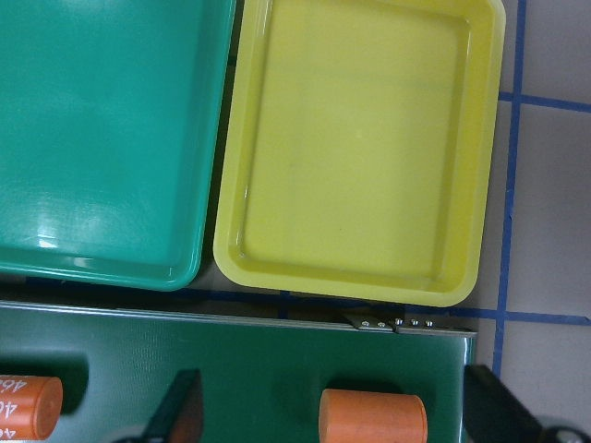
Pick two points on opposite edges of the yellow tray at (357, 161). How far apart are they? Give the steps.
True size ≈ 26.0 cm
Opposite edges: (230, 126), (490, 156)
Apparent size = √((490 - 230)² + (156 - 126)²) = 262 px
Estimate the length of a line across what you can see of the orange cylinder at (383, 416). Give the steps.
True size ≈ 8.9 cm
Opposite edges: (319, 416), (425, 416)
Apparent size = 425 - 319 = 106 px
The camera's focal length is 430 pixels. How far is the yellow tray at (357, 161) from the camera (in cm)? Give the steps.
Distance = focal length · true size / apparent size = 430 · 26.0 / 262 = 42.7 cm
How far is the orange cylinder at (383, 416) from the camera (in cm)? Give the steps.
Distance = focal length · true size / apparent size = 430 · 8.9 / 106 = 36.1 cm
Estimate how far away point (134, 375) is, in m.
0.36
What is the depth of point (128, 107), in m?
0.42
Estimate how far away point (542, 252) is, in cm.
47.0
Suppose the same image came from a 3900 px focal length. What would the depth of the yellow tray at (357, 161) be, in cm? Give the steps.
Distance = focal length · true size / apparent size = 3900 · 26.0 / 262 = 387.0 cm
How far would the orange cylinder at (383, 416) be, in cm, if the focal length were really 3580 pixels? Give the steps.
Distance = focal length · true size / apparent size = 3580 · 8.9 / 106 = 300.6 cm
